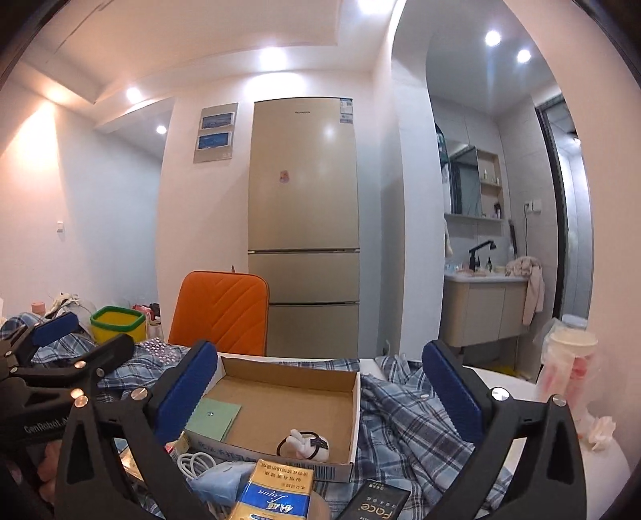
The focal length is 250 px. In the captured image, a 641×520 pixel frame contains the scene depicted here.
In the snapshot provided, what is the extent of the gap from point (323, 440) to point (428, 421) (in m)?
0.127

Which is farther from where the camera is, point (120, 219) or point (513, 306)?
point (120, 219)

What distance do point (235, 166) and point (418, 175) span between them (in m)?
1.210

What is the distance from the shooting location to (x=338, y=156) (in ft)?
3.555

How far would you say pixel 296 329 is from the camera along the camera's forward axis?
113.6cm

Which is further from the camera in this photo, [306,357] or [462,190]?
[462,190]

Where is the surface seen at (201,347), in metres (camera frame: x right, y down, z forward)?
(-0.052, 0.034, 0.095)

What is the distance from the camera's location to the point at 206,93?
150.3 cm

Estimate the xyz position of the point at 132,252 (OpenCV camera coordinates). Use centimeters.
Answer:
(-243.5, -22.5, 251.4)

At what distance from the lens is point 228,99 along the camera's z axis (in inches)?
59.63

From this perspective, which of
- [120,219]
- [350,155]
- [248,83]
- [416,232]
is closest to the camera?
[350,155]

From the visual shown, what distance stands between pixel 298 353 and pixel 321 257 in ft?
1.570

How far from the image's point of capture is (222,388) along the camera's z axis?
1.140 feet

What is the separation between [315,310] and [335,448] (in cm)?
89.7

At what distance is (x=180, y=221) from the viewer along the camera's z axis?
1582 millimetres

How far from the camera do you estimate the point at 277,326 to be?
3.723 ft

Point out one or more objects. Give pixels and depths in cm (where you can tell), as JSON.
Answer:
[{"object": "hair tie", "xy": [305, 440]}, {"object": "bagged paper cup", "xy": [569, 360]}, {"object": "shirt", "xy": [409, 416], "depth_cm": 25.0}]

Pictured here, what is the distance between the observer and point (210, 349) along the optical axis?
0.100m
